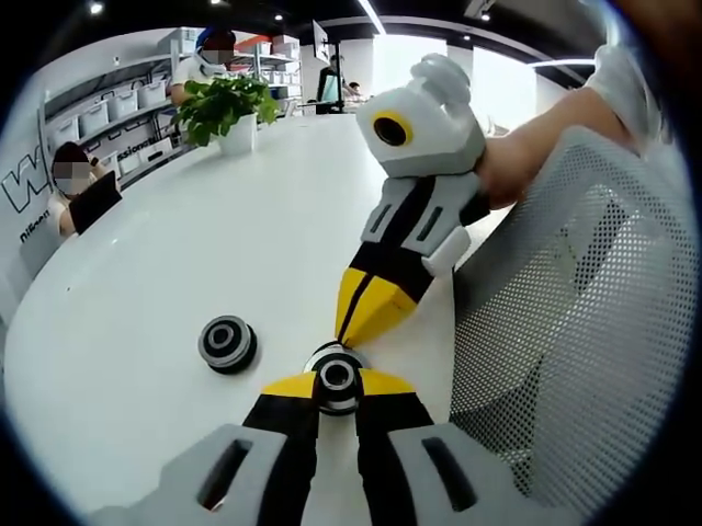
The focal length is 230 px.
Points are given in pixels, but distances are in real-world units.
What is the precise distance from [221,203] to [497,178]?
392 mm

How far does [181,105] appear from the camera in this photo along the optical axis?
1.476 ft

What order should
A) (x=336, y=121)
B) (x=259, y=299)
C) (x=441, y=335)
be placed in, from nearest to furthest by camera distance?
(x=441, y=335)
(x=259, y=299)
(x=336, y=121)

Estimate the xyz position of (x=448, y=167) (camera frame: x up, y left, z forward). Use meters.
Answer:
(0.063, -0.064, 0.128)

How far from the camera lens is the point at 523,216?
145mm

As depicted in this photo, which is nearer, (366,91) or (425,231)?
(425,231)

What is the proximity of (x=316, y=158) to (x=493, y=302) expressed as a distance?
1.567 feet

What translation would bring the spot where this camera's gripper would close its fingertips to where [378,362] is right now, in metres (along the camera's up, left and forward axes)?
(-0.006, -0.018, 0.032)

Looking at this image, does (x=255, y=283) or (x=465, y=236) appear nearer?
(x=465, y=236)

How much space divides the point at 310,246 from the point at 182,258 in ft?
0.549

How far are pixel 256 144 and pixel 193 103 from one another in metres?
0.310

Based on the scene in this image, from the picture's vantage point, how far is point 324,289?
19.8cm

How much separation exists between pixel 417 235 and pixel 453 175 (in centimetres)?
5.0

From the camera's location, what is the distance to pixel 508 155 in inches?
5.29

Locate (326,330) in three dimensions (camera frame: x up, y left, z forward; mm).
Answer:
(-47, 16, 167)

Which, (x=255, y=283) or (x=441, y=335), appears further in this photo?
(x=255, y=283)

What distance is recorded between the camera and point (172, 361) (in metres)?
0.138

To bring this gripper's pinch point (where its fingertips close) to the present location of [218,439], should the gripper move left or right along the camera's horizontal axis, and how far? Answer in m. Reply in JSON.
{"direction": "left", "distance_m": 0.041}

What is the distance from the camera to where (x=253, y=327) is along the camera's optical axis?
16.8 cm

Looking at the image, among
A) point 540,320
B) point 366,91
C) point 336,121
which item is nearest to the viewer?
point 540,320

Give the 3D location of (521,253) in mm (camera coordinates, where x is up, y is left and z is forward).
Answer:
(11, -141, 150)

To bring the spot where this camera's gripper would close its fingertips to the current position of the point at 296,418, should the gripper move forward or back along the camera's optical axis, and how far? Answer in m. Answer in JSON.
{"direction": "back", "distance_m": 0.050}

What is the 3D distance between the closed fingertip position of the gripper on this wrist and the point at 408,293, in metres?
0.054

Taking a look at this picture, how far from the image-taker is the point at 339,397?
11.6cm

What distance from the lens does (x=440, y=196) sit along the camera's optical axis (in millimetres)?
132

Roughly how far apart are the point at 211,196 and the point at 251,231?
0.649ft

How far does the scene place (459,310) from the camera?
0.199m
